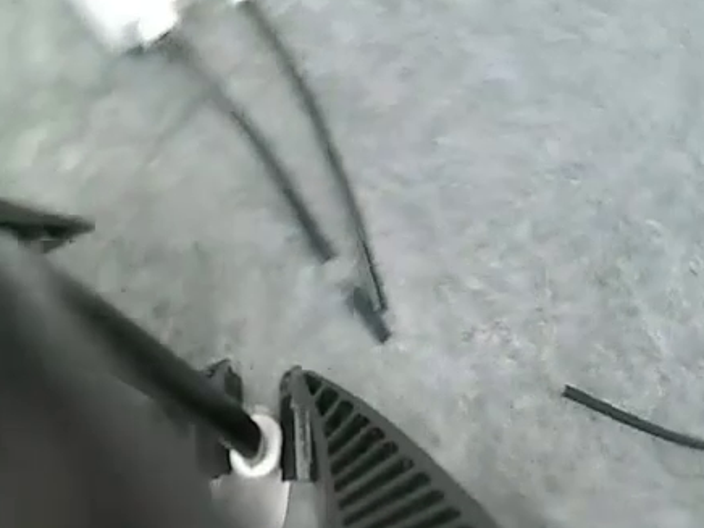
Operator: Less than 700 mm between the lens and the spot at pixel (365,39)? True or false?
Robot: True.
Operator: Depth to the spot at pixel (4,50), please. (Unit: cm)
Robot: 24.3
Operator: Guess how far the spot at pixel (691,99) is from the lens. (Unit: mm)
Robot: 336
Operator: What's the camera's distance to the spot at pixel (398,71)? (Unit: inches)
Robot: 11.5
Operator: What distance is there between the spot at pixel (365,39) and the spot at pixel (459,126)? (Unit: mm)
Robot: 51
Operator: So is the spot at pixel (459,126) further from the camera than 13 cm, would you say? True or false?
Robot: True.
